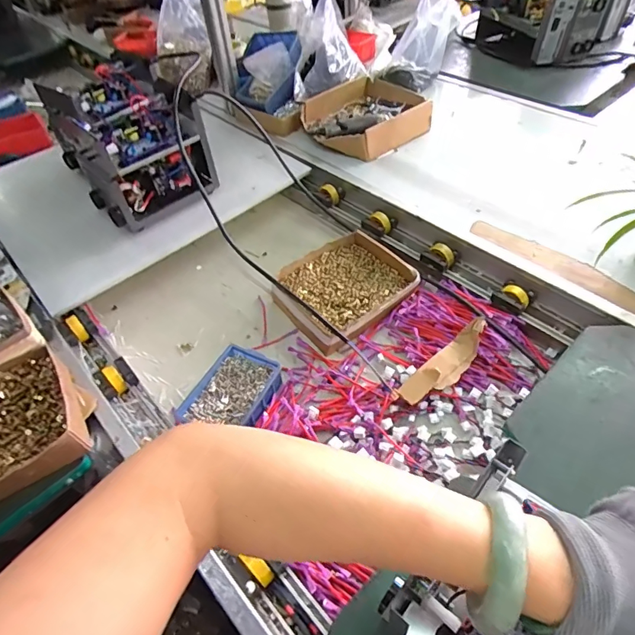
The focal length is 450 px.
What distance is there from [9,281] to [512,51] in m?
1.41

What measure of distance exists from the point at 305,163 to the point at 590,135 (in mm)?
612

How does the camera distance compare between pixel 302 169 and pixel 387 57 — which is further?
pixel 387 57

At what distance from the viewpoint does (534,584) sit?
22.0cm

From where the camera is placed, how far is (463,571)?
0.735 feet

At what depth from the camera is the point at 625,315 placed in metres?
0.65

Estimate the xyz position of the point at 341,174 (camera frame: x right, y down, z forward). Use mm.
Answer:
(52, -312, 976)

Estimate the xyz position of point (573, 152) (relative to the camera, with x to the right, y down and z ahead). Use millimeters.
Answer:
(526, -339, 921)

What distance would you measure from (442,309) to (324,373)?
0.733 feet

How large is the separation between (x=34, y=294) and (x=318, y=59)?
78.3 cm

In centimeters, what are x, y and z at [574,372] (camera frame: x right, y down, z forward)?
(33.9, 7.2, 59.2)

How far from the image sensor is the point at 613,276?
0.71 metres

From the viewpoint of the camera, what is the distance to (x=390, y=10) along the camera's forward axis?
64.59 inches

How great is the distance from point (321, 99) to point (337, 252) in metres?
0.44

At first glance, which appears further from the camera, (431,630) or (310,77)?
(310,77)

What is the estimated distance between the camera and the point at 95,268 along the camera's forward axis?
87.6 cm

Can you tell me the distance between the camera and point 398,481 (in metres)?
0.26

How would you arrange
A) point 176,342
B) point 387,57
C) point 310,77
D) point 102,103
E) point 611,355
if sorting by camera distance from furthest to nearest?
1. point 387,57
2. point 310,77
3. point 102,103
4. point 176,342
5. point 611,355

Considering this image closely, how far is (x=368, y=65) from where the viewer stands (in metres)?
1.21

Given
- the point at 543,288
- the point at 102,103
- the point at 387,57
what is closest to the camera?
the point at 543,288

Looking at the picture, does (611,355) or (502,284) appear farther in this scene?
(502,284)

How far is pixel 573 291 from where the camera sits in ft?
2.28

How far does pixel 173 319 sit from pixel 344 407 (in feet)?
1.22
